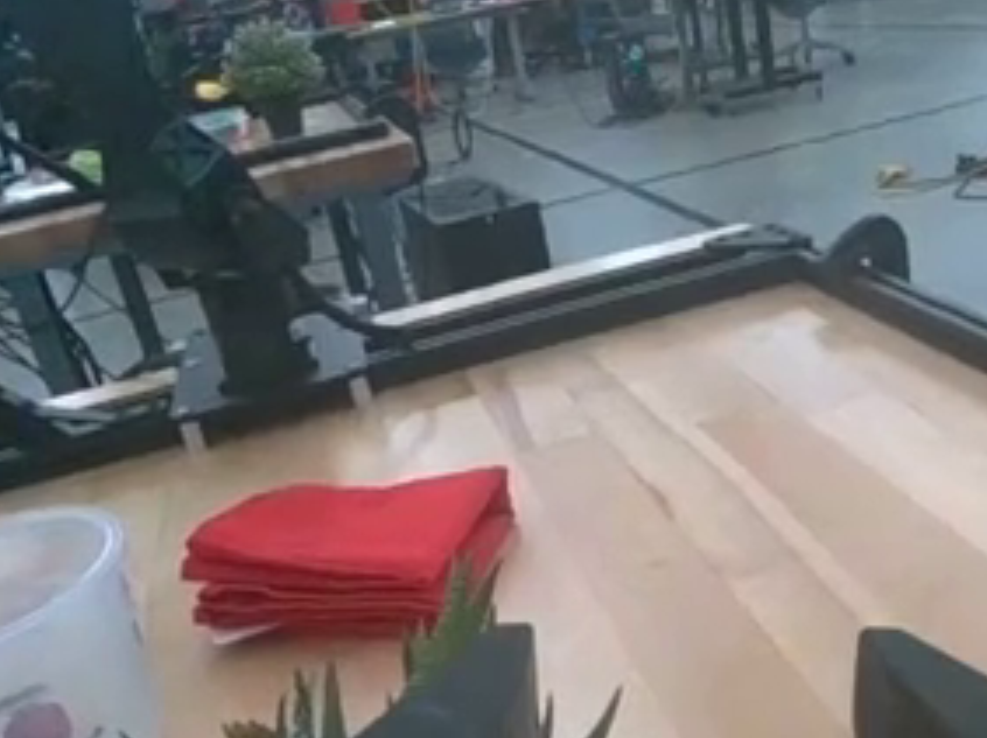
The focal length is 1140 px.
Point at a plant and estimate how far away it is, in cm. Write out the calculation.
Location: (274, 68)
Edges: (229, 61), (320, 61)
Apparent size = 320 - 229 = 91 px
True size: about 19.1 cm
Distance = focal length * true size / apparent size = 1140 * 19.1 / 91 = 239.3 cm
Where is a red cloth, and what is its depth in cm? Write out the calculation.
Location: (320, 557)
Edges: (183, 574), (504, 544)
Apparent size = sqrt((504 - 183)^2 + (574 - 544)^2) = 322 px
True size: about 13.8 cm
Distance = focal length * true size / apparent size = 1140 * 13.8 / 322 = 48.9 cm
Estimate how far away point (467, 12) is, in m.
4.334
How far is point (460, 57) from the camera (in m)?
4.475
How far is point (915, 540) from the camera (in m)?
0.475
